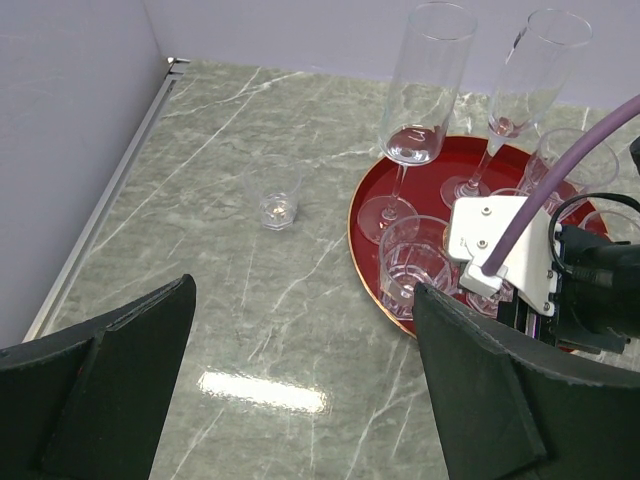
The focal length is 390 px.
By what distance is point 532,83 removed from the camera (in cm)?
33.1

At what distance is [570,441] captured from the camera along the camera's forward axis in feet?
0.189

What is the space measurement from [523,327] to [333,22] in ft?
1.614

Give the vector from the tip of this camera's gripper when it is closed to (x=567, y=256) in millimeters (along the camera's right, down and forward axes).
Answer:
(163, -9, 96)

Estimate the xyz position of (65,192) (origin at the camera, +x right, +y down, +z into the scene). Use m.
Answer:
(-0.304, -0.060, 0.465)

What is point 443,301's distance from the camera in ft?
0.387

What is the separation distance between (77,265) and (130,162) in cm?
16.3

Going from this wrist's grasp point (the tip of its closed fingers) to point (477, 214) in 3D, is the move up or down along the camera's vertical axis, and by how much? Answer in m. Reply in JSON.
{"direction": "up", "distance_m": 0.034}

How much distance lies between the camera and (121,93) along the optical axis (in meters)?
0.546

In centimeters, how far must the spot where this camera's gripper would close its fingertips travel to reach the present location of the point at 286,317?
27.4

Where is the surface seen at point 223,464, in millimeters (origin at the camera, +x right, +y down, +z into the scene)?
(-85, 197, 345)

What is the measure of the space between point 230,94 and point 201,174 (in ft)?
0.518

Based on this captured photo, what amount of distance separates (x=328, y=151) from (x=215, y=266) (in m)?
0.219

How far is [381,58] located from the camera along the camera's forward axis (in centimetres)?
58.8

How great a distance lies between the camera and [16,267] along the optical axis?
1.343 ft

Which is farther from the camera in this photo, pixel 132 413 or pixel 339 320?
pixel 339 320

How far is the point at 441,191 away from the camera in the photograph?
0.497 meters

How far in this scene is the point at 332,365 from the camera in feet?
1.279

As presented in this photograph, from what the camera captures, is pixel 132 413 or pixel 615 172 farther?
pixel 615 172

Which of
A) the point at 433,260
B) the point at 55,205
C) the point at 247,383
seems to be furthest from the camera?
the point at 55,205

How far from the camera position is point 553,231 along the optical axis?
242mm

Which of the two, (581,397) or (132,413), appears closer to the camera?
(581,397)

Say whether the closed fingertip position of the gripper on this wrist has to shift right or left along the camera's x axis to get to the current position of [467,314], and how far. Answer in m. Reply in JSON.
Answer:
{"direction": "right", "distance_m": 0.046}

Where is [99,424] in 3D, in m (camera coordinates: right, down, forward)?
(-0.049, 0.041, 0.086)

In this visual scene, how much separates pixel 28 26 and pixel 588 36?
1.682ft

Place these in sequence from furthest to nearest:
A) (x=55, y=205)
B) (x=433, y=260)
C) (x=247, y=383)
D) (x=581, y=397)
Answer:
(x=55, y=205)
(x=433, y=260)
(x=247, y=383)
(x=581, y=397)
